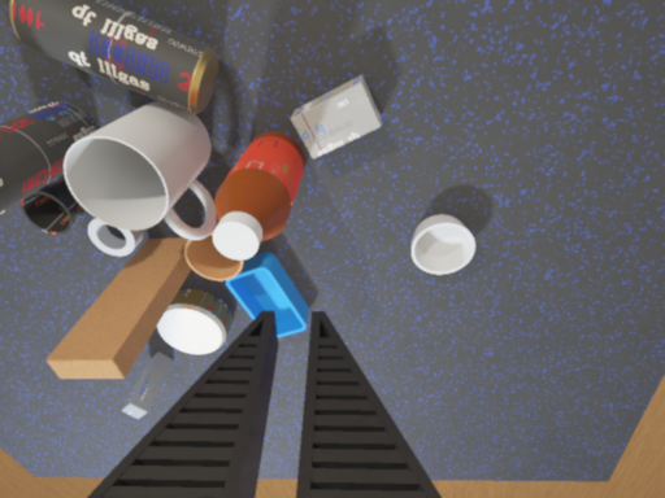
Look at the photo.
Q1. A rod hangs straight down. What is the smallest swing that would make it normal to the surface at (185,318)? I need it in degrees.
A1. 0 deg

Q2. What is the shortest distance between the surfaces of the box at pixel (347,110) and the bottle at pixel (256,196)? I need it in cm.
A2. 1.3cm

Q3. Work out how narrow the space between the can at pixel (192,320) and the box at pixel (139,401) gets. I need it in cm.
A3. 6.8cm

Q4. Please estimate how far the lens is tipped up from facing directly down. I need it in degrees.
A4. 35 deg

